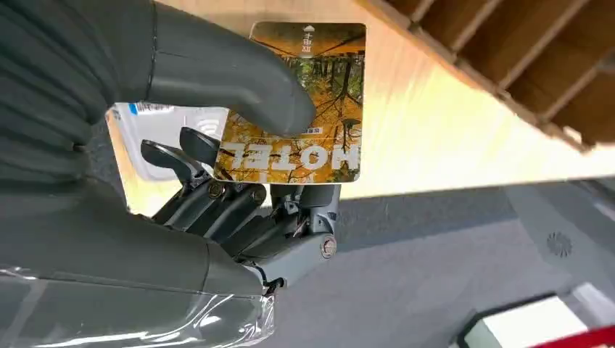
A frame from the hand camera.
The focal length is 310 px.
point 341,223 camera range = 158.1 cm.
depth at point 563,167 = 41.9 cm.
viewer distance to point 591,161 = 42.6 cm.
